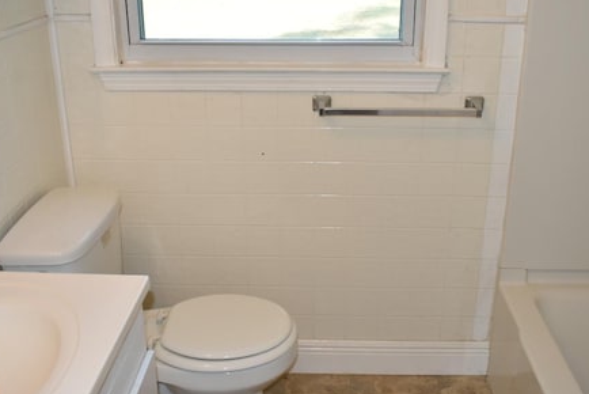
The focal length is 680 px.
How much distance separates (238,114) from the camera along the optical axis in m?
2.14

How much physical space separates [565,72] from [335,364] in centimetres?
126

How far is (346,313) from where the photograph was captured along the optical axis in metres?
2.41

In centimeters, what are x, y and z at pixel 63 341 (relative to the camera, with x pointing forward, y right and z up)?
(122, -41, -26)

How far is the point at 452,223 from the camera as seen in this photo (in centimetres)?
226

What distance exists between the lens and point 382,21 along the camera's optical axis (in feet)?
6.91

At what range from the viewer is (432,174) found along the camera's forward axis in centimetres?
219

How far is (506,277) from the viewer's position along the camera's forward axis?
2.29 meters

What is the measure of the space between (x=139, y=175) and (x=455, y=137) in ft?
3.35

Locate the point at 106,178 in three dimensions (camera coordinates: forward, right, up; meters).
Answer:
(2.23, -0.61, 0.06)

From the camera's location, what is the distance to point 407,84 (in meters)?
2.07

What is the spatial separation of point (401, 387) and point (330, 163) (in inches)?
33.3

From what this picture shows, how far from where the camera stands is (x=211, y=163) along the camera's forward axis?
7.25 feet

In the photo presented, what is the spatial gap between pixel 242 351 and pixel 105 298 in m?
0.60

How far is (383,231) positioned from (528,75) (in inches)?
26.6

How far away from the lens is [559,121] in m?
2.06

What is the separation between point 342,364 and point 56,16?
4.92 feet

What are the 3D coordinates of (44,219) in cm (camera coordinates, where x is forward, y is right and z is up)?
(179, -65, -6)
